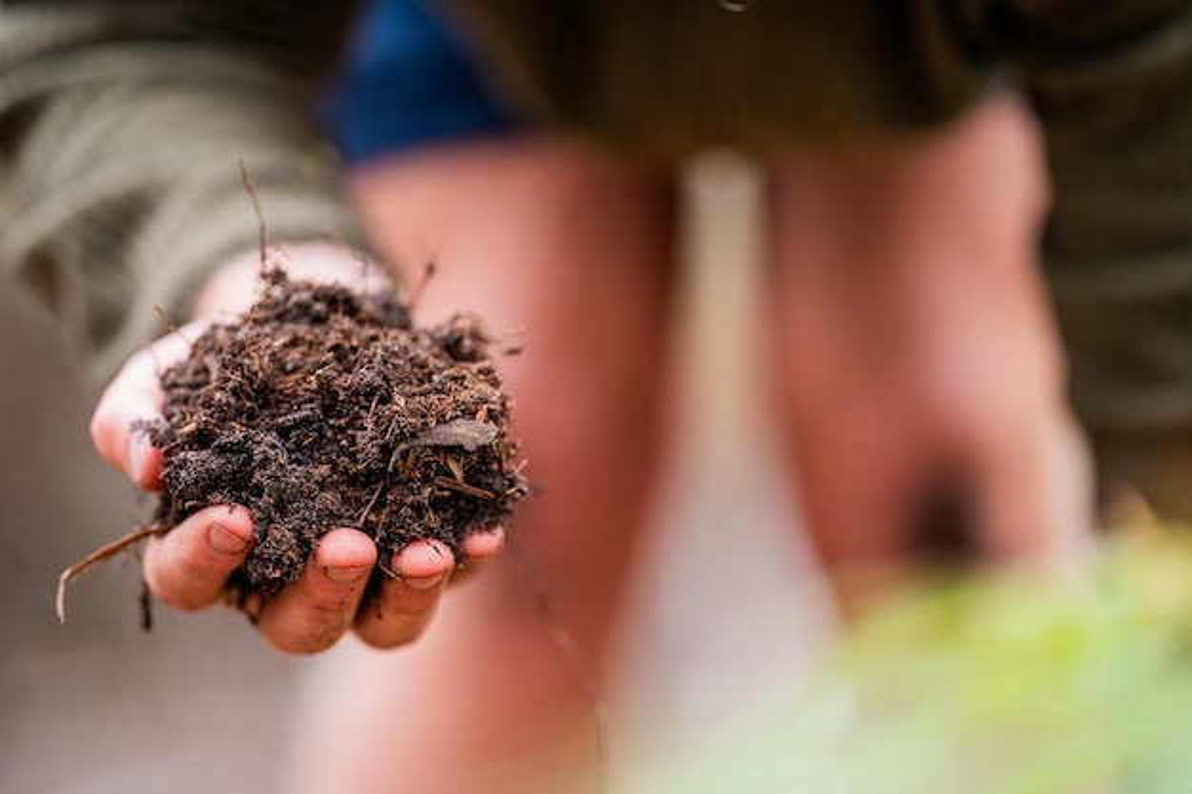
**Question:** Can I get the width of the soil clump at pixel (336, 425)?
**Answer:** Around 9.8cm across.

